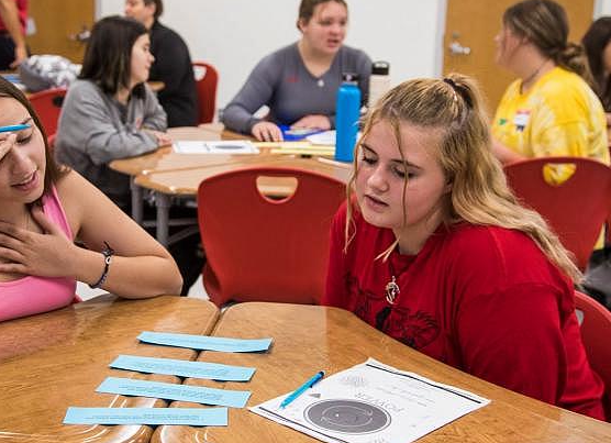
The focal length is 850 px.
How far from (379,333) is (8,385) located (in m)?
0.65

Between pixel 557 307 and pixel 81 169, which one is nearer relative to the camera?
pixel 557 307

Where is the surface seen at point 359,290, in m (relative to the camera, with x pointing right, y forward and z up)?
(0.11, 1.70, -0.14)

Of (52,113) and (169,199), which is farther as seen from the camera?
(52,113)

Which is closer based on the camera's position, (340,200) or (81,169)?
(340,200)

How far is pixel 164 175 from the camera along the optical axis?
272 cm

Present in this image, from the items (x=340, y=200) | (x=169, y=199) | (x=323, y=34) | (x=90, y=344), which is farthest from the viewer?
(x=323, y=34)

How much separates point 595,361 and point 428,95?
57 cm

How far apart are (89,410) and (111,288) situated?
0.48m

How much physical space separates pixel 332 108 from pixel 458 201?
7.54ft

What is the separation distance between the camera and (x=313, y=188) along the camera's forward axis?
225 centimetres

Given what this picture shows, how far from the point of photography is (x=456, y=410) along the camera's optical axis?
126 centimetres

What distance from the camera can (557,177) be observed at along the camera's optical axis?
9.39 ft

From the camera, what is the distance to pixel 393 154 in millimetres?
1554

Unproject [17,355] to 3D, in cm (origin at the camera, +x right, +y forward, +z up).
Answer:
(-48, 140, -23)

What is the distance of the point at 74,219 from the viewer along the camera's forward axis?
5.70 ft

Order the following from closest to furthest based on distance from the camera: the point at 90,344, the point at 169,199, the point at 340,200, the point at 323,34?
the point at 90,344, the point at 340,200, the point at 169,199, the point at 323,34

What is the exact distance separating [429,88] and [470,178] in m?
0.18

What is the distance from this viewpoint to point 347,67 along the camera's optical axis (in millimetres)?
3788

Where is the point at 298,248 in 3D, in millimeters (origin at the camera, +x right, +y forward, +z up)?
(-20, 2330, -75)

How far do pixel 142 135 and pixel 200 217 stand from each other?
0.85m

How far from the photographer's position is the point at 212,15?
6237 millimetres

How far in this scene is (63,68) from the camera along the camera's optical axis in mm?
4293
